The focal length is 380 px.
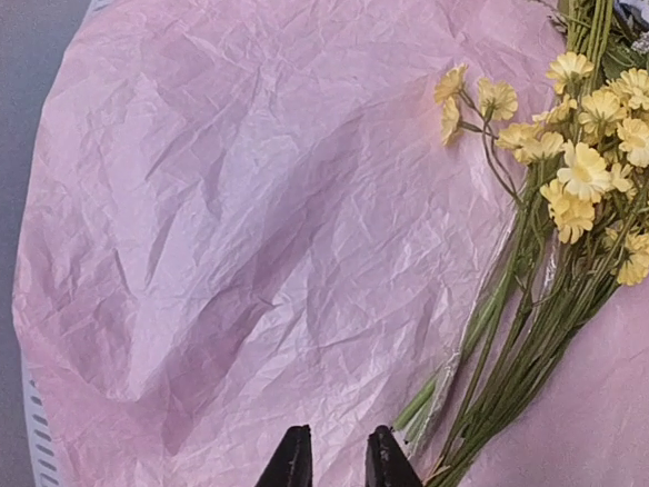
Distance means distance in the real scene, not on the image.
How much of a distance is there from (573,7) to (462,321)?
0.549 ft

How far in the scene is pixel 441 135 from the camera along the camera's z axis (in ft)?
0.529

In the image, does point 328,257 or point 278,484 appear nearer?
point 278,484

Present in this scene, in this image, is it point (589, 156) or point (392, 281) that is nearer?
point (589, 156)

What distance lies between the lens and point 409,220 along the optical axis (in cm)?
16.0

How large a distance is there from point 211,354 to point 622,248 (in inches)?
7.01

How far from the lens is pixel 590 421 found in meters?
0.142

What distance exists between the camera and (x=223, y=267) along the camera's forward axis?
15.3 centimetres

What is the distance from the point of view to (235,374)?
0.156 metres

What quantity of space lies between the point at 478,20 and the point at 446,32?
25mm

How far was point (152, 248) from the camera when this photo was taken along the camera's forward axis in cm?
15.1

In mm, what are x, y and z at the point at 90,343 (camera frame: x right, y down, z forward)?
(-104, 44, 142)

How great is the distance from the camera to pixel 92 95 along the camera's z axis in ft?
0.517

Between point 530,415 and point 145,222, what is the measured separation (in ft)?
0.648

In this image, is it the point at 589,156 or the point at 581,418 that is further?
the point at 581,418

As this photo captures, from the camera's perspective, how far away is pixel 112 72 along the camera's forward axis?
0.160 meters

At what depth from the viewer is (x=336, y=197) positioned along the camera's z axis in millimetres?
160

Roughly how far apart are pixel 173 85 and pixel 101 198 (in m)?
0.065

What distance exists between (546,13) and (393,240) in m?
0.173

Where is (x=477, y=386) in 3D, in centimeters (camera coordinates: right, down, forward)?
(6.7, 6.3, 15.0)

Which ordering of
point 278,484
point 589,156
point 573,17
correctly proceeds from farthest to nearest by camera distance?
point 573,17
point 589,156
point 278,484

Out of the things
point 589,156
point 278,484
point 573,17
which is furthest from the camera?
point 573,17

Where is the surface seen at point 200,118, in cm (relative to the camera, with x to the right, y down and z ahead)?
(-5.8, -5.8, 16.2)
